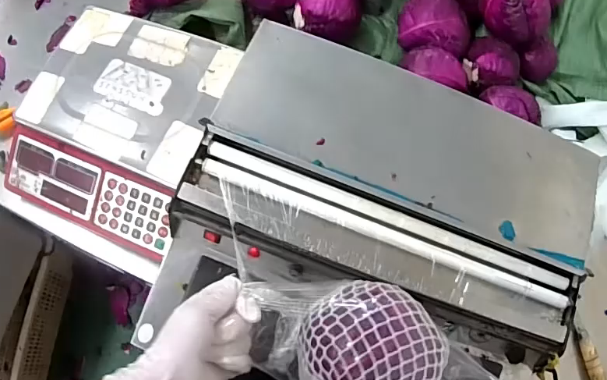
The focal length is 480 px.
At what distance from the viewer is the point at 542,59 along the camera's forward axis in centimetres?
70.5

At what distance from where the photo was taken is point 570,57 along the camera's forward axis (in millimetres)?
746

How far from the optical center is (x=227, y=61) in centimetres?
62.0

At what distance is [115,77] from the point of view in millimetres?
601

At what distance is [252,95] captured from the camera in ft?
1.790

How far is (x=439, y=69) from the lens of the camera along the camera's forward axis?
63.2 centimetres

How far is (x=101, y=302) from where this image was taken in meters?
1.338

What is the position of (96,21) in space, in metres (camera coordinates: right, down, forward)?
(-0.306, -0.246, 0.631)

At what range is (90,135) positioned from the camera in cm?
57.4

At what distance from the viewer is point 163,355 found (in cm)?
33.9

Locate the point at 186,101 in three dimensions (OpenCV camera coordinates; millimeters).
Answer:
(-151, -113, 598)
